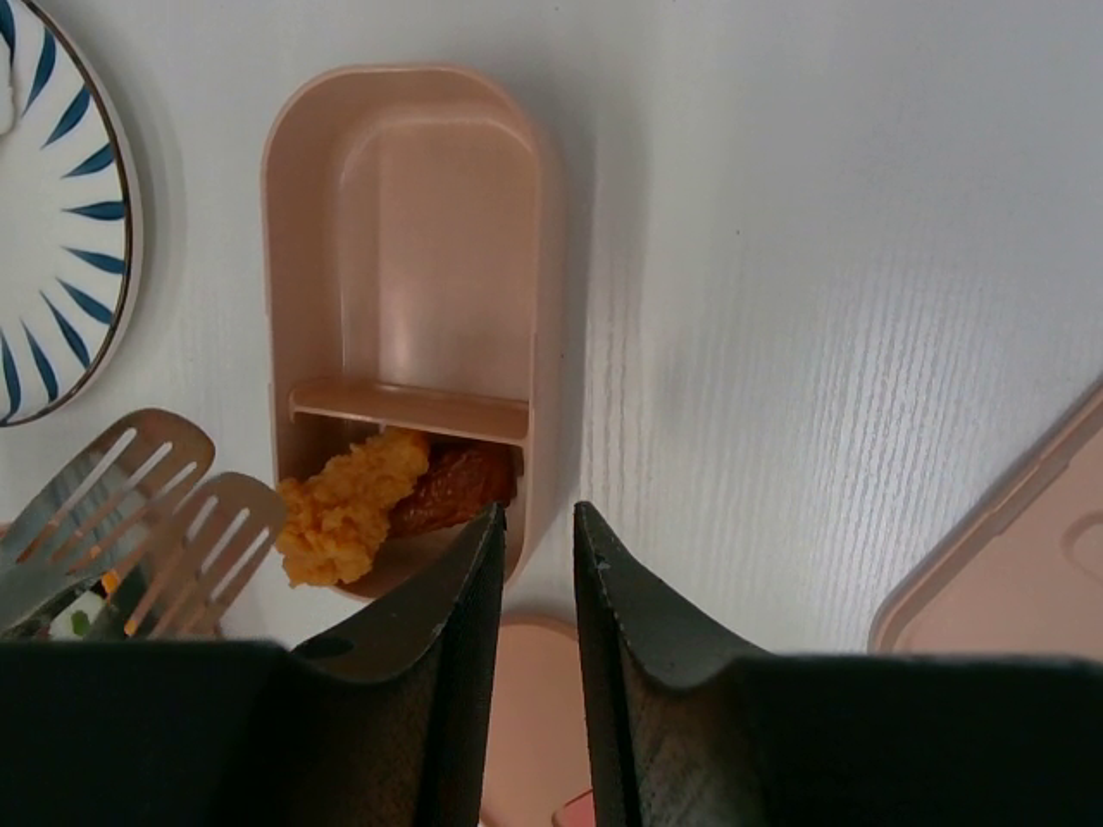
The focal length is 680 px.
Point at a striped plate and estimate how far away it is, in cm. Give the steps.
Pixel: (71, 236)
Endpoints: (69, 42), (69, 400)
Size in the image = 400 - 42 = 358 px
Physical size ≈ 15.3 cm
Distance from the camera = focal length × physical size / size in the image = 680 × 15.3 / 358 = 29.1 cm
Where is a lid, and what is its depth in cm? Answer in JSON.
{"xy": [1012, 584], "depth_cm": 23.3}
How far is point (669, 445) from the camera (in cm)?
25.7
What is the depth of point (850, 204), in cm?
22.4
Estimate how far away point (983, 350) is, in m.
0.223
